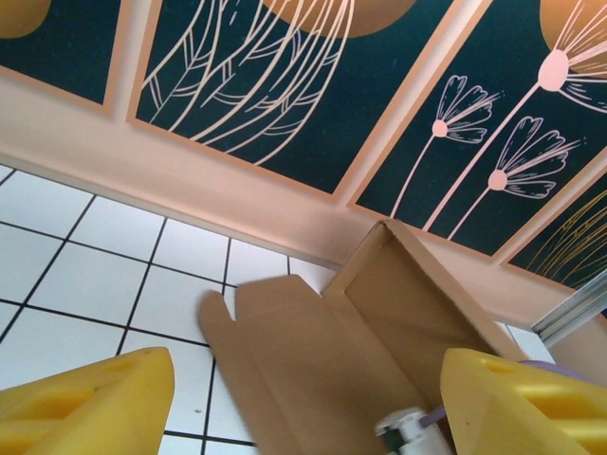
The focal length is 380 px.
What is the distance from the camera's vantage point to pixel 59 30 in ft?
1.435

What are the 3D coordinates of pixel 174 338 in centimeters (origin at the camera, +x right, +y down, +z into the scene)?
(-14.3, 12.3, 41.9)

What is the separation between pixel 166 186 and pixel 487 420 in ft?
1.852

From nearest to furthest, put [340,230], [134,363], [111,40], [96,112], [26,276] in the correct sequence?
[134,363] < [26,276] < [111,40] < [96,112] < [340,230]

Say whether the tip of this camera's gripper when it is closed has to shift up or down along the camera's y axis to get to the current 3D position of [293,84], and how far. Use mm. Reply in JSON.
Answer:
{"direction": "up", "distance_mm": 225}

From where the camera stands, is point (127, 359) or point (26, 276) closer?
point (127, 359)

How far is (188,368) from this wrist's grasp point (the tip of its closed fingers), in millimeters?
351

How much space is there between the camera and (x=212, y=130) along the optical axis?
20.62 inches

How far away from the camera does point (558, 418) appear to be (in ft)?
0.219

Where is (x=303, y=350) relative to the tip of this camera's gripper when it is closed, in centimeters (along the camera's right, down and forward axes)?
(0.0, 12.3, 39.6)

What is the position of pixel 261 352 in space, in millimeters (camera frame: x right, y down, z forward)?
(-49, 150, 458)

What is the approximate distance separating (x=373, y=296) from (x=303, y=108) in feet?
0.953

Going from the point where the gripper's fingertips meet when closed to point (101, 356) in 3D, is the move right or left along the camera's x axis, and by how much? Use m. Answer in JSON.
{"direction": "left", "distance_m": 0.200}

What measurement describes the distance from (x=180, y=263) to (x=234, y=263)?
79 millimetres

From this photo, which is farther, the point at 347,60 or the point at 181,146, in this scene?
the point at 181,146

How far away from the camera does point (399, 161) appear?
22.58 inches

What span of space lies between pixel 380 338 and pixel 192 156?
1.266ft

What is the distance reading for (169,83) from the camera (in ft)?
1.580

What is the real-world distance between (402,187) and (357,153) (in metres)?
0.101

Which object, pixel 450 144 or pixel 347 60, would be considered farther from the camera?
pixel 450 144

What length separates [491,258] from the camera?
71.7 cm

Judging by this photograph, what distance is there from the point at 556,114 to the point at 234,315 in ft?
1.762

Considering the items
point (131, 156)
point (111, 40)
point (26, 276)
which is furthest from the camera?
point (131, 156)

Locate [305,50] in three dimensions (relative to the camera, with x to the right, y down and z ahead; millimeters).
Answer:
(5, -224, 467)

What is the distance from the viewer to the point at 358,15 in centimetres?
44.6

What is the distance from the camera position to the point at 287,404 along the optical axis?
423mm

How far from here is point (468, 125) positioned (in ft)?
1.780
